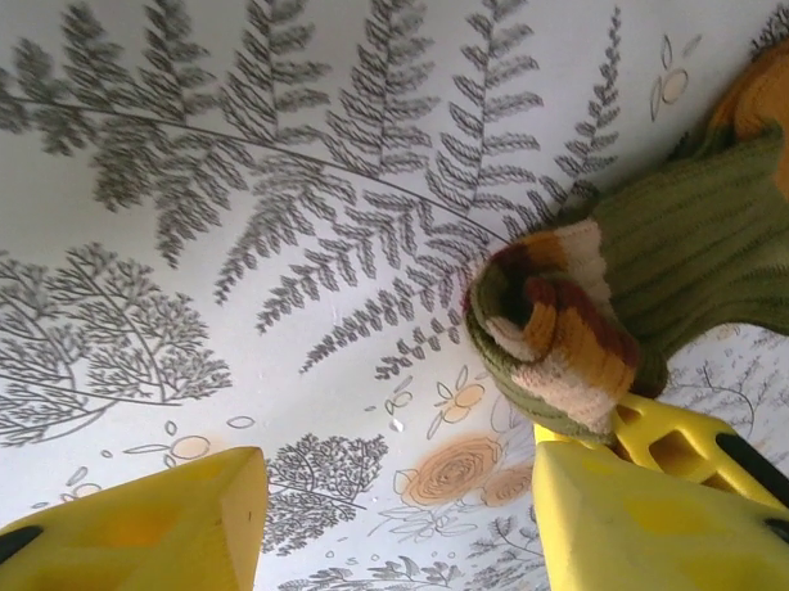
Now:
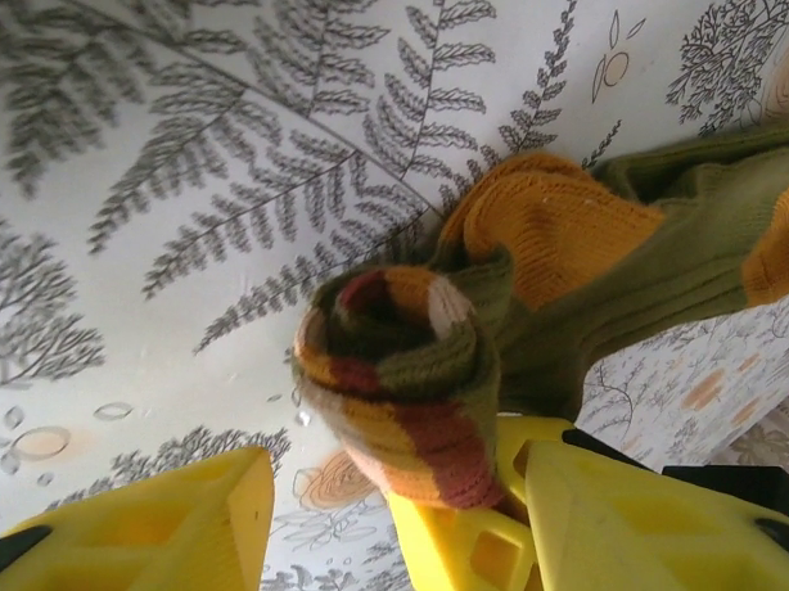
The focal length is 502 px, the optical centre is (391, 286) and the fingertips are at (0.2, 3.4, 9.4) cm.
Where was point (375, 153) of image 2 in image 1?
[439, 198]
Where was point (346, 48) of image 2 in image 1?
[404, 120]
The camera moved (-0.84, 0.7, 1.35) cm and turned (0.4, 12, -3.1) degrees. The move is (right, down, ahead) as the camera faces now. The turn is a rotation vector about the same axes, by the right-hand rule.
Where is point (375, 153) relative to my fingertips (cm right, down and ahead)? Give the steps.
Match in image 1: (439, 198)
Lens distortion: small
Without the rotation = (439, 198) rotated by (-0.4, -12, 3.1) degrees = (338, 201)
Disparity in y = 201 - 153 = 48 px
Pixels from centre = 201 - 286 = -85 px
Depth = (focal length * move down - pixels from centre * move ahead) / disparity = (502 * 0.7 - (-85) * 1.35) / 48 = (351.4 - (-114.75)) / 48 = 466.15 / 48 = 9.7 cm
Right of the camera = (x - centre x) * depth / focal length = (375 - 391) * 9.7 / 502 = -0.3 cm
Down from the camera = (y - centre y) * depth / focal length = (153 - 286) * 9.7 / 502 = -2.6 cm
From the fingertips = (right, down, depth) - fingertips = (-0.3, -2.6, 9.7) - (0.2, 3.4, 9.4) = (-0.5, -6.0, 0.3) cm
Between the fingers? no
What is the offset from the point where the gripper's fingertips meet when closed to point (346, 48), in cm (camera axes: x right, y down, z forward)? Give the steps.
Match in image 1: (404, 120)
Lens distortion: small
Without the rotation = (404, 120) rotated by (-0.4, -12, 3.1) degrees = (307, 120)
Disparity in y = 120 - 48 = 72 px
Pixels from centre = 120 - 286 = -166 px
Depth = (focal length * move down - pixels from centre * move ahead) / disparity = (502 * 0.7 - (-166) * 1.35) / 72 = (351.4 - (-224.1)) / 72 = 575.5 / 72 = 8.0 cm
Right of the camera = (x - centre x) * depth / focal length = (346 - 391) * 8.0 / 502 = -0.7 cm
Down from the camera = (y - centre y) * depth / focal length = (48 - 286) * 8.0 / 502 = -3.8 cm
From the fingertips = (right, down, depth) - fingertips = (-0.7, -3.8, 8.0) - (0.2, 3.4, 9.4) = (-0.9, -7.2, -1.4) cm
Between the fingers? no
